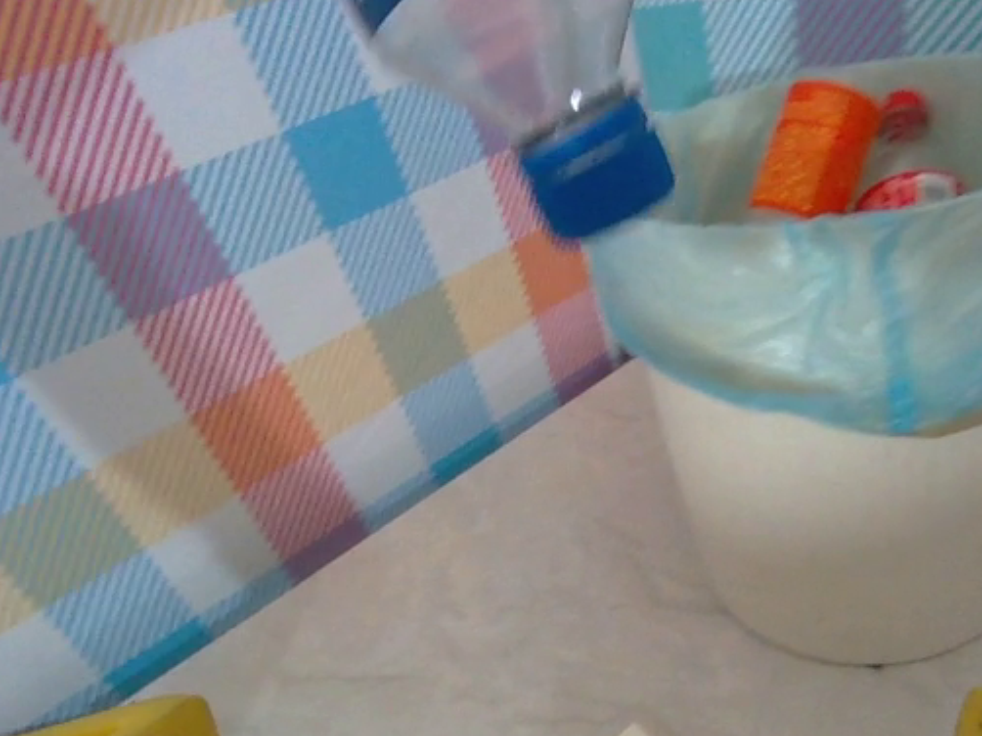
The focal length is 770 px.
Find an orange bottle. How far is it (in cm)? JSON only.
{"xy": [830, 122], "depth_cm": 42.9}
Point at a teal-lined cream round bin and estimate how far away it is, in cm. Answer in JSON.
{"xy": [861, 372], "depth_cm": 32.3}
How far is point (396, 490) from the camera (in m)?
0.800
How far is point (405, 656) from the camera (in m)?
0.584
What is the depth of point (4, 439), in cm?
56.4
